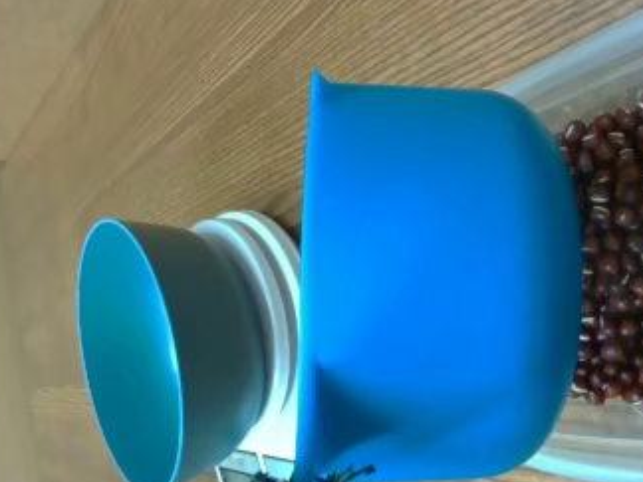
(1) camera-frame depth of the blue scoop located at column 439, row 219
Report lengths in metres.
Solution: approx. 0.096 m
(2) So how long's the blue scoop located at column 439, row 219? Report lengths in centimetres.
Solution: approx. 6.5 cm
